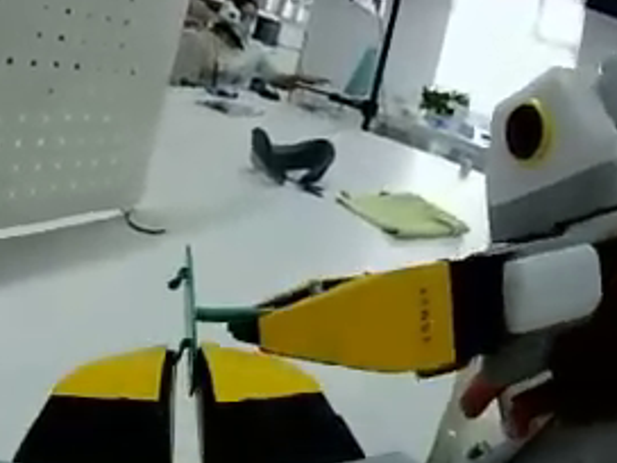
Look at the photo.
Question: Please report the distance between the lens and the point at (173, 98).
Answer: 141.4 centimetres

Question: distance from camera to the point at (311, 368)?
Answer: 40.8 centimetres

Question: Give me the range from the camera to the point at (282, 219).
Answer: 73.2 centimetres

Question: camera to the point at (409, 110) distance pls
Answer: 354.2 centimetres

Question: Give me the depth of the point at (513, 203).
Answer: 19.3 centimetres

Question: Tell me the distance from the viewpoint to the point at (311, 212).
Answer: 80.4 centimetres

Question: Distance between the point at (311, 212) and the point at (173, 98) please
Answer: 83.5 centimetres

